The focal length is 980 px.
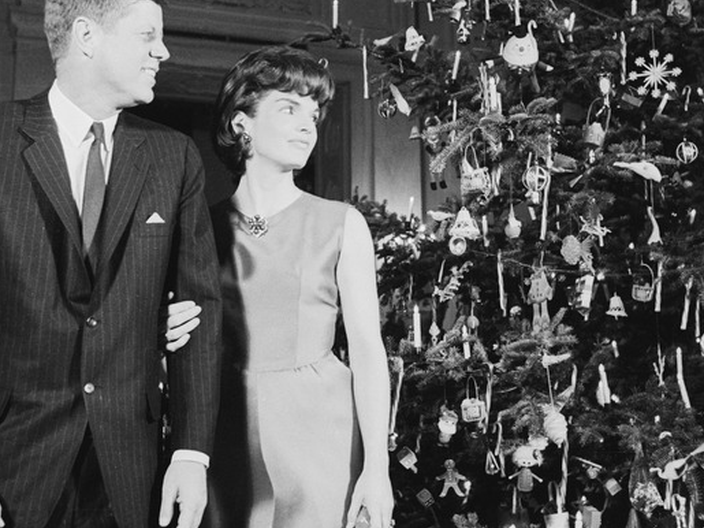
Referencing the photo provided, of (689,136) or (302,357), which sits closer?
(302,357)

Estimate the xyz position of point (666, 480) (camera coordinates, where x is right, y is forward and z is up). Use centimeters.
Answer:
(93, 294, -64)

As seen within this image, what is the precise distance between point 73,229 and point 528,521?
224cm

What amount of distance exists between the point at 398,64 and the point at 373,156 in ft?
17.0

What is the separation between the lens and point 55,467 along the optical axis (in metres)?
1.60

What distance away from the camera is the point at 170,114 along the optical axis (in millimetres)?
9647

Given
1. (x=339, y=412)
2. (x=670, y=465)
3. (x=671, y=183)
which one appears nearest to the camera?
(x=339, y=412)

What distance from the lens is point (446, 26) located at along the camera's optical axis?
29.5ft

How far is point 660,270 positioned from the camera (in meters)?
3.13

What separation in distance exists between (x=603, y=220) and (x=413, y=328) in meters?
0.77

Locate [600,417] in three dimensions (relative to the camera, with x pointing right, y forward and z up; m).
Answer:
(0.77, 3.04, -0.47)

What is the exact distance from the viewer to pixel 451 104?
340 cm

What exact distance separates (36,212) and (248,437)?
28.0 inches

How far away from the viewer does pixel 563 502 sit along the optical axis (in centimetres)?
316

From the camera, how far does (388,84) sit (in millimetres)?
3421

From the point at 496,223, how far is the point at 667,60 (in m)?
0.82

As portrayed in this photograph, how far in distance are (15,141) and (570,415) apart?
6.62 ft

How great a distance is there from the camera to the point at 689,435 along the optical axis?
2889mm

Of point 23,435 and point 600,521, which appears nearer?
point 23,435

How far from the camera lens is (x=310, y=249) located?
222cm

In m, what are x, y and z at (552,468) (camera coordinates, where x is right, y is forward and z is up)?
(0.69, 3.39, -0.70)

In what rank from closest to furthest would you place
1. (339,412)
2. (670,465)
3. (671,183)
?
(339,412), (670,465), (671,183)

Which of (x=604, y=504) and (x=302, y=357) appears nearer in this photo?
(x=302, y=357)
